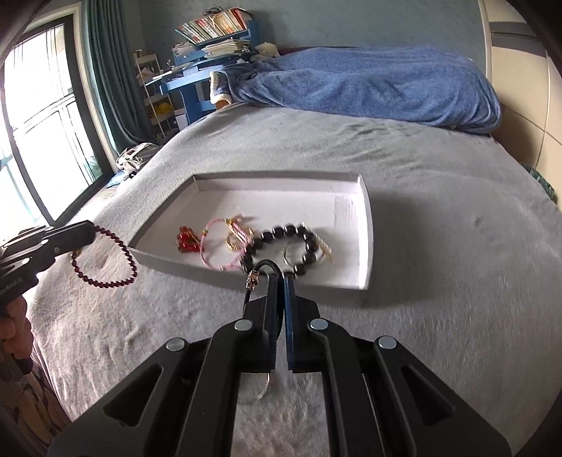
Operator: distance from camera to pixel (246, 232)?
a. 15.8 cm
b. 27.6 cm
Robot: b
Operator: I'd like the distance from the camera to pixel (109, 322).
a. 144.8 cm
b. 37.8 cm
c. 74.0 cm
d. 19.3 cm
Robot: d
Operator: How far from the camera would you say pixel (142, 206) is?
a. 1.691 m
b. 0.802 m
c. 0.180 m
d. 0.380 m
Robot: d
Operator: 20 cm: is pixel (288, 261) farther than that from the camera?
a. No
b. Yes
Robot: b
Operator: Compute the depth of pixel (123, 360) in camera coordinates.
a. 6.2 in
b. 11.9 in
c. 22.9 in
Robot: a
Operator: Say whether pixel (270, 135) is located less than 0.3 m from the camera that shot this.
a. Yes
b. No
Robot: b
